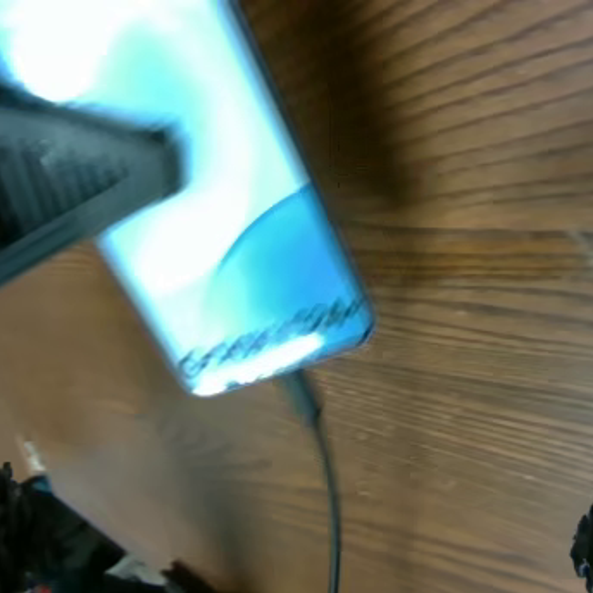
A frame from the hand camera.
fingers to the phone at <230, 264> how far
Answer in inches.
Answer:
It's 4.2 in.
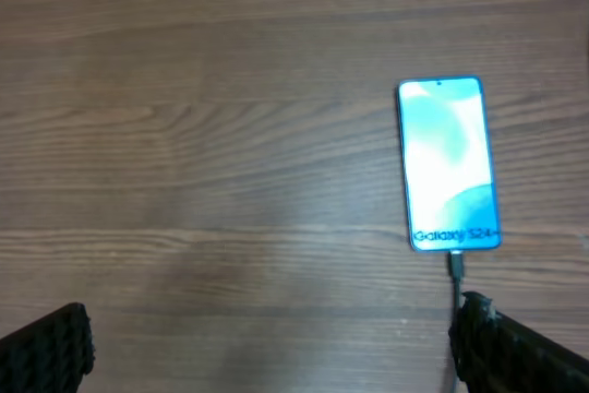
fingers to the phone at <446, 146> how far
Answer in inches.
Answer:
It's 11.3 in.
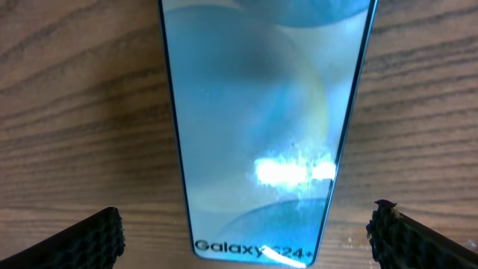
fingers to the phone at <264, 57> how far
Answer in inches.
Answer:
It's 2.5 in.
